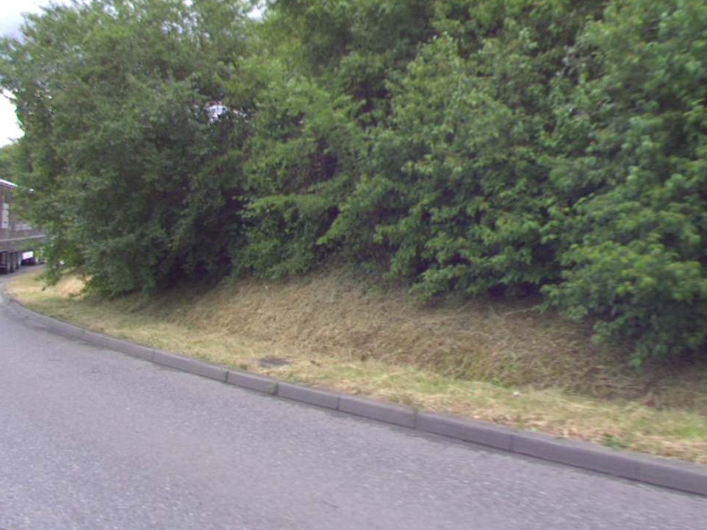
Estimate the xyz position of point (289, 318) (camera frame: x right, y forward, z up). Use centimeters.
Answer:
(-91, 1079, -75)

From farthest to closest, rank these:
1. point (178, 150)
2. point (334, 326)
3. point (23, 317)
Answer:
point (23, 317) → point (178, 150) → point (334, 326)

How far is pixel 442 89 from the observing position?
9.03 meters

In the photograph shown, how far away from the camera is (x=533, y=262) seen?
8.03 metres

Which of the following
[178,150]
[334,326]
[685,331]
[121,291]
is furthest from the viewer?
[121,291]

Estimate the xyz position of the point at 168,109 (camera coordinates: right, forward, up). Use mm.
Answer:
(-2971, 12110, 2454)

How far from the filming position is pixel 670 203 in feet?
19.1

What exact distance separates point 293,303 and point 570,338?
497 centimetres

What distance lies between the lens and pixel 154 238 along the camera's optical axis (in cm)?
1275

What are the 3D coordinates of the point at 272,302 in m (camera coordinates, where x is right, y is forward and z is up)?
(-1.24, 11.62, -0.55)

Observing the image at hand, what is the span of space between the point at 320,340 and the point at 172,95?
4.91 m

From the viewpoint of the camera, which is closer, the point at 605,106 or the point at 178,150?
the point at 605,106

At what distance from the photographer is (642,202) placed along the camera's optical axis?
5939 mm

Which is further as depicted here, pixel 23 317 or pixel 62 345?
pixel 23 317

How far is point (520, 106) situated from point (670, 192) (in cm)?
246

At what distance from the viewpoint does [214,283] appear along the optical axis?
553 inches

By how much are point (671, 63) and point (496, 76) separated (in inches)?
94.6

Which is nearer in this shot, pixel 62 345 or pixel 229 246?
pixel 62 345

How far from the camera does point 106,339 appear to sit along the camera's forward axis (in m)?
11.5

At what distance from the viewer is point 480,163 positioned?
7.73m

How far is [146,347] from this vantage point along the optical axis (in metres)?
10.5

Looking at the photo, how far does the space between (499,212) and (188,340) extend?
5.05 m

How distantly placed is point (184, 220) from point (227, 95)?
227cm
